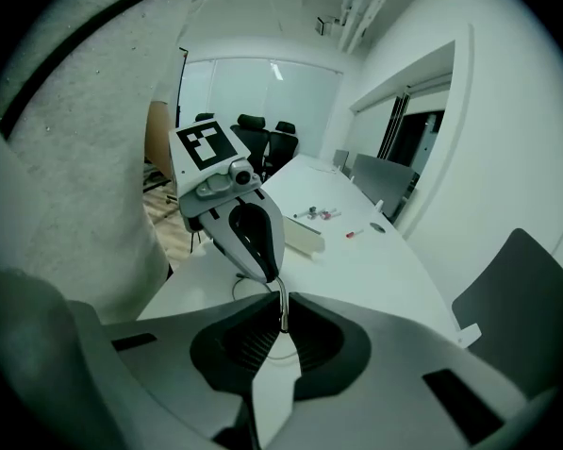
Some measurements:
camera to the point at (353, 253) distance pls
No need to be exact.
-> 1 ft
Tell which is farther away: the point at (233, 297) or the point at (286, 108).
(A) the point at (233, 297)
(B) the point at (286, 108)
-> B
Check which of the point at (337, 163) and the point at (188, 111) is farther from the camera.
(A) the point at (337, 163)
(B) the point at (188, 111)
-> B
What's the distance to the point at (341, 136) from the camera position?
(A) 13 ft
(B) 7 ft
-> B
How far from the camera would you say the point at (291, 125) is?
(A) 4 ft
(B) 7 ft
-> B
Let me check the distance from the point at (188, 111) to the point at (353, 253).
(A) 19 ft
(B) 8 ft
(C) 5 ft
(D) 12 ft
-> D
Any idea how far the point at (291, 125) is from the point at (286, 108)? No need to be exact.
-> 1 ft
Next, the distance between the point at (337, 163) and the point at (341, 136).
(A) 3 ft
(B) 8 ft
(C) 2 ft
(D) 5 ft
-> A
